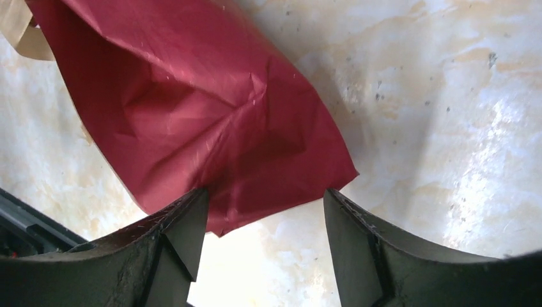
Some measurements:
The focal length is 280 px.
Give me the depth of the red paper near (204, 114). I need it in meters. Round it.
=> 0.15 m
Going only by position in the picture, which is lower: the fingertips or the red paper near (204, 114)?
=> The fingertips
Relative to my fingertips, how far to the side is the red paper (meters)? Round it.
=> Left 0.03 m
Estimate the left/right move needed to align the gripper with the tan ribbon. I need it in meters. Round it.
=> Left 0.18 m
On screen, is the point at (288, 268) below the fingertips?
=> Yes
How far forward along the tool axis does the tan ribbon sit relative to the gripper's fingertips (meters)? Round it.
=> 0.12 m
